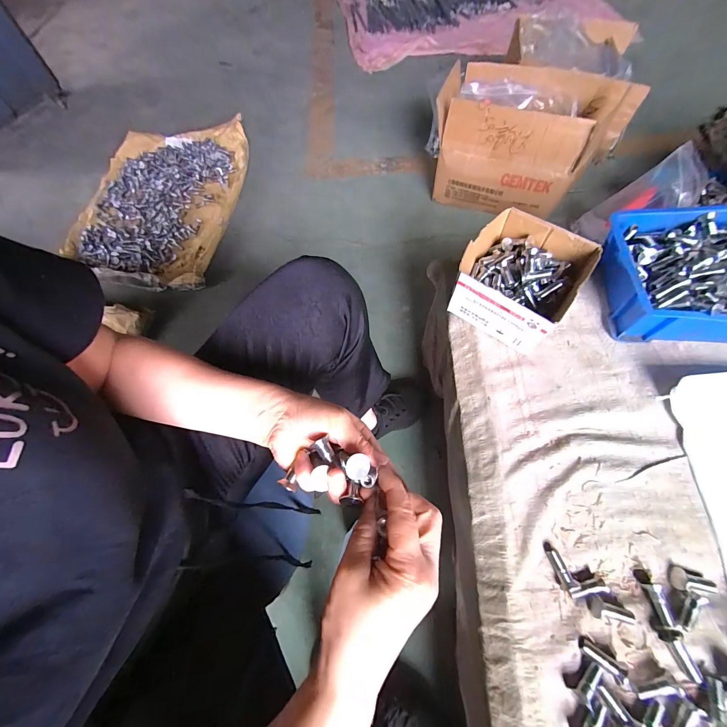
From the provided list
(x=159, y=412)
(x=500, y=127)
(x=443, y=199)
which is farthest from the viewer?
(x=443, y=199)

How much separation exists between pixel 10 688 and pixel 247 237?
1011 millimetres

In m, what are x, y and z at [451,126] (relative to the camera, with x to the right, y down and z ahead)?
(0.236, -0.637, 0.868)

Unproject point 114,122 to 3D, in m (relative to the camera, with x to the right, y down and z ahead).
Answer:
(-1.098, -1.060, 1.422)

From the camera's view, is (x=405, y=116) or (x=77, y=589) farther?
(x=405, y=116)

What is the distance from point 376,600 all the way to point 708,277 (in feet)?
1.696

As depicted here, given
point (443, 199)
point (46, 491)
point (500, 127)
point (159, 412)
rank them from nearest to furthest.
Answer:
point (46, 491), point (159, 412), point (500, 127), point (443, 199)

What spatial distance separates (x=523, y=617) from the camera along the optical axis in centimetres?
32.3

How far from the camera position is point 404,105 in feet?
4.212

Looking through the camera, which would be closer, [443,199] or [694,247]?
[694,247]

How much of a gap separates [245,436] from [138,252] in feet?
3.210

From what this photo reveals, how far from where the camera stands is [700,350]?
0.437 metres

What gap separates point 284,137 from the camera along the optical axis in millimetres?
1221

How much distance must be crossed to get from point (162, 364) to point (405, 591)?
0.876ft

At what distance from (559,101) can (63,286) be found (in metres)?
1.229

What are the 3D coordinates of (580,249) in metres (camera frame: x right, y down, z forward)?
(0.290, -0.152, 0.432)

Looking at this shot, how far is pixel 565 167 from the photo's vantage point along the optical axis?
0.823 metres

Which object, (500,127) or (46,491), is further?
(500,127)

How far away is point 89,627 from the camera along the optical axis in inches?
7.31

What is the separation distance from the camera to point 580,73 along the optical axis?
0.852 metres

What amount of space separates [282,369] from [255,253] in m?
0.687

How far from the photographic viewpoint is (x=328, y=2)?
189.2 cm

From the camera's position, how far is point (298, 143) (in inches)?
47.22
